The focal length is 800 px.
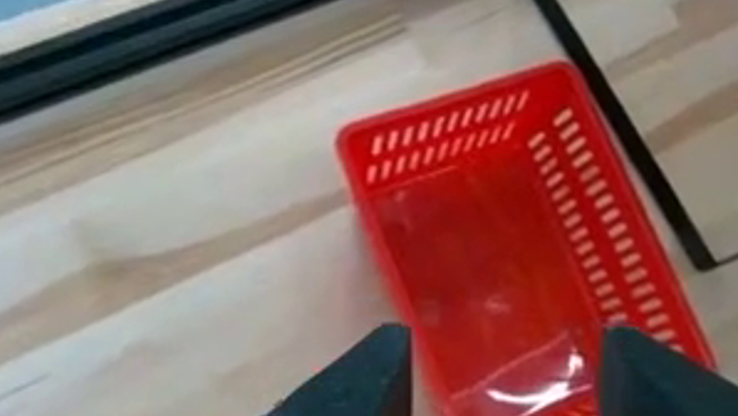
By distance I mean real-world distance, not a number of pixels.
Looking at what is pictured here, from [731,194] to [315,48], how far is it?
227mm

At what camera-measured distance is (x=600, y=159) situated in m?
0.341

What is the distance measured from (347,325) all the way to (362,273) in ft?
0.080

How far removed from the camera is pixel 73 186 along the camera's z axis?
356 millimetres

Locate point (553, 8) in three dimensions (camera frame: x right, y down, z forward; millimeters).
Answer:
(98, -105, 419)

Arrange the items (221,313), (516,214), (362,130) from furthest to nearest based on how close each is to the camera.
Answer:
(516,214)
(221,313)
(362,130)

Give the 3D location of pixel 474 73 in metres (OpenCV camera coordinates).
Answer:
(0.054, -0.068, 0.402)

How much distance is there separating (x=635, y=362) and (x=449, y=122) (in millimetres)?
264

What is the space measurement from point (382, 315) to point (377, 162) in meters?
0.068

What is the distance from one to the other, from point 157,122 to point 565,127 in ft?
0.601

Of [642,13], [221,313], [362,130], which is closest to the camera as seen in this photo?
[362,130]

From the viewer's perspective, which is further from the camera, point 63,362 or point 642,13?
point 642,13

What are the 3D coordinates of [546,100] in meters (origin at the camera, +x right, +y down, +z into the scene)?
(0.081, -0.049, 0.359)

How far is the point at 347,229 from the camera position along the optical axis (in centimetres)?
36.8

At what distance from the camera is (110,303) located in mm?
344

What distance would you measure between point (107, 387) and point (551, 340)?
192 mm

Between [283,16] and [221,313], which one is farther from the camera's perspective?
[283,16]

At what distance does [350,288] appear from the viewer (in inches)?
14.18

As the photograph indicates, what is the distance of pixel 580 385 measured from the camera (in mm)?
360

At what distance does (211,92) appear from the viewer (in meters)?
0.378

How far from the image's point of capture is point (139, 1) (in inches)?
14.72

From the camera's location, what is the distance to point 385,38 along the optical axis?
1.313ft
